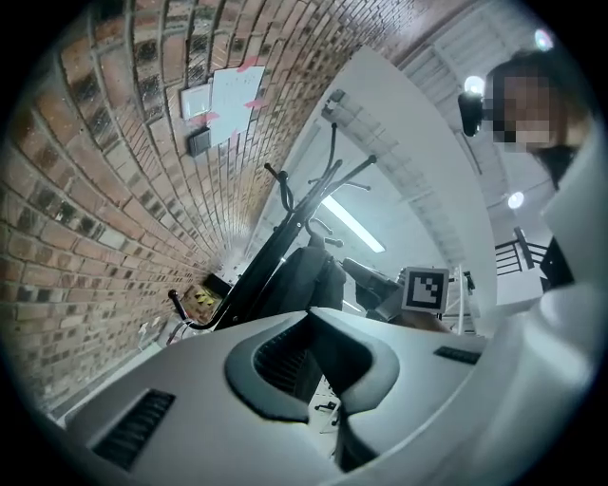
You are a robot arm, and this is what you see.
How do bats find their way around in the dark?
Most bats make high-pitched sounds and listen for the echoes.

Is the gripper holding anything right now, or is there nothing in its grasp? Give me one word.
Nothing

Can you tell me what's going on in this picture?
A tilted fisheye view looks past a pale gripper with dark jaws toward a brick wall with papers taped to it, a black stand with curved hooks, a black-and-white square marker, and a person with a blurred face at the right.

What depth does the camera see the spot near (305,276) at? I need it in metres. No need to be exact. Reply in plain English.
The spot near (305,276) sits about 0.2 m away.

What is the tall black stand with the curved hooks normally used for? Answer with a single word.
Hanging

